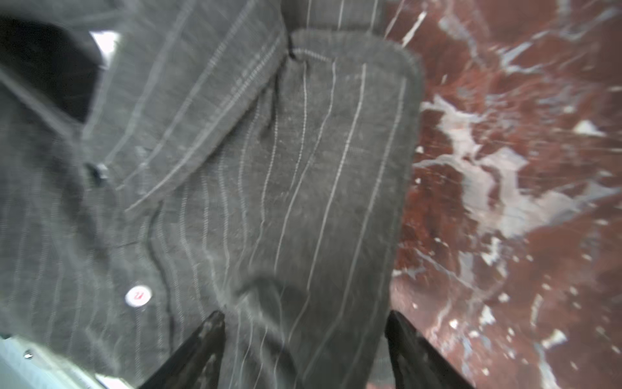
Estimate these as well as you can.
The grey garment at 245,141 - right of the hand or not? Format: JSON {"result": false}
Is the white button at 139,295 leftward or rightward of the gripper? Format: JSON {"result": "left"}
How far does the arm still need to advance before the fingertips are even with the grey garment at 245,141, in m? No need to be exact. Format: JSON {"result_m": 0.04}
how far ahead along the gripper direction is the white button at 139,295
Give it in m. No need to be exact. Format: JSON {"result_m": 0.03}
